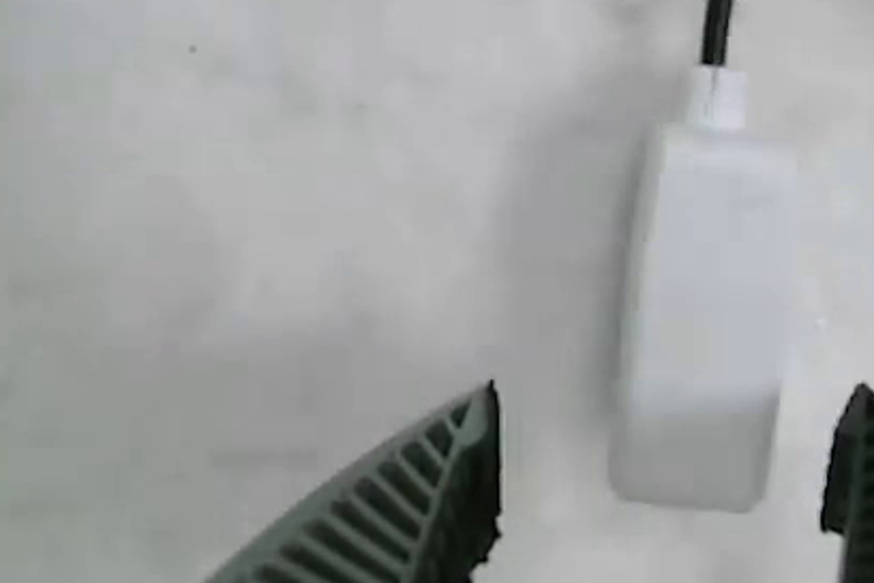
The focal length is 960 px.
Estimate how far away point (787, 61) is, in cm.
14.0
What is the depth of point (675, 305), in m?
0.147
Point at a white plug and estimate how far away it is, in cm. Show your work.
Pixel: (707, 301)
Opposite edges: (688, 504), (727, 69)
Apparent span = √((727 - 688)² + (504 - 69)²) = 437 px
Actual span ≈ 6.8 cm
Distance from the camera = focal length · actual span / apparent span = 960 · 6.8 / 437 = 14.9 cm
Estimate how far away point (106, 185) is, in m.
0.153
